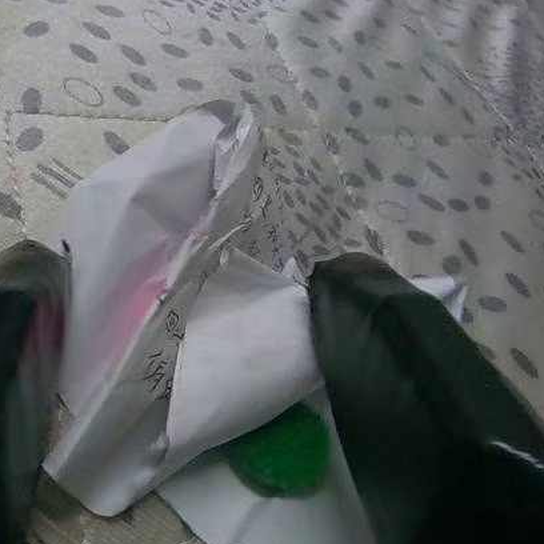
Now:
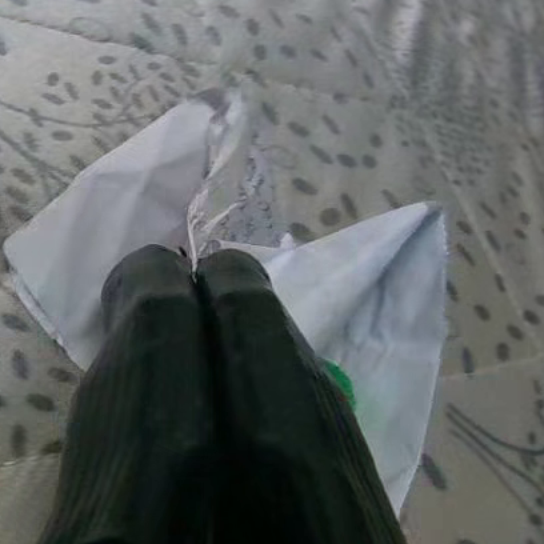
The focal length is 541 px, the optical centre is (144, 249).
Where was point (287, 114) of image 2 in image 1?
[391, 166]
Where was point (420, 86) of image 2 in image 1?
[524, 111]
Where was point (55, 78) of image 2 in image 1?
hidden
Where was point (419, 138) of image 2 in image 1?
[531, 168]
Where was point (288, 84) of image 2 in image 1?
[388, 136]
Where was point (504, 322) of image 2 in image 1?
out of view
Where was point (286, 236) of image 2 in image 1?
moved
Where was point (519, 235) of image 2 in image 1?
out of view
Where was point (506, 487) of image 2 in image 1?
out of view
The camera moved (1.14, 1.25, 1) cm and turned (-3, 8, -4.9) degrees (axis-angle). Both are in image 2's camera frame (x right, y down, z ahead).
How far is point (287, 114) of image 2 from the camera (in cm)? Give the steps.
Match in image 1: (391, 166)
Lens distortion: small
With the camera's turn undone = (391, 166) rotated by (3, -8, 4.9) degrees = (313, 159)
Parallax in y = 159 - 114 = 45 px
Pixels from centre = 159 - 249 = -90 px
Depth = (focal length · move down - pixels from centre · move ahead) / parallax = (541 · 1.25 - (-90) · 1) / 45 = (676.25 - (-90)) / 45 = 766.25 / 45 = 17.0 cm
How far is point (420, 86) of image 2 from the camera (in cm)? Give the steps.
Match in image 1: (524, 111)
Lens distortion: small
With the camera's turn undone = (524, 111) rotated by (3, -8, 4.9) degrees = (435, 121)
Parallax in y = 121 - 86 = 35 px
Pixels from centre = 121 - 249 = -128 px
Depth = (focal length · move down - pixels from centre · move ahead) / parallax = (541 · 1.25 - (-128) · 1) / 35 = (676.25 - (-128)) / 35 = 804.25 / 35 = 23.0 cm
